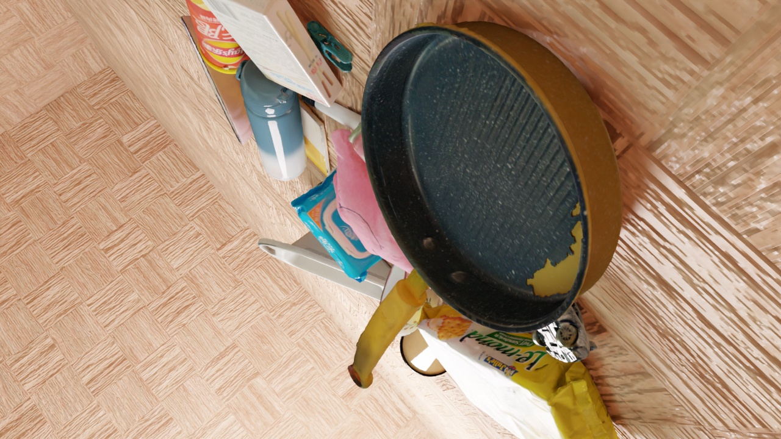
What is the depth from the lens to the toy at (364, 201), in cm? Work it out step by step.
Opposite edges: (340, 128), (396, 267)
Real size across the view ≈ 16.5 cm
Size in the image = √((396 - 340)² + (267 - 128)²) = 150 px
Focal length ≈ 560 px
Depth = focal length × real size / size in the image = 560 × 16.5 / 150 = 61.6 cm
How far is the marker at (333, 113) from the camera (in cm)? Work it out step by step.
Opposite edges: (303, 96), (359, 124)
Real size across the view ≈ 6.7 cm
Size in the image = √((359 - 303)² + (124 - 96)²) = 63 px
Depth = focal length × real size / size in the image = 560 × 6.7 / 63 = 59.6 cm
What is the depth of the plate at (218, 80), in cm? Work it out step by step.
Opposite edges: (186, 16), (247, 142)
Real size across the view ≈ 20.3 cm
Size in the image = √((247 - 186)² + (142 - 16)²) = 140 px
Depth = focal length × real size / size in the image = 560 × 20.3 / 140 = 81.2 cm
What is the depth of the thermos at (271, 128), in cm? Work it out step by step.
Opposite edges: (251, 60), (286, 181)
Real size across the view ≈ 15.6 cm
Size in the image = √((286 - 251)² + (181 - 60)²) = 126 px
Depth = focal length × real size / size in the image = 560 × 15.6 / 126 = 69.3 cm
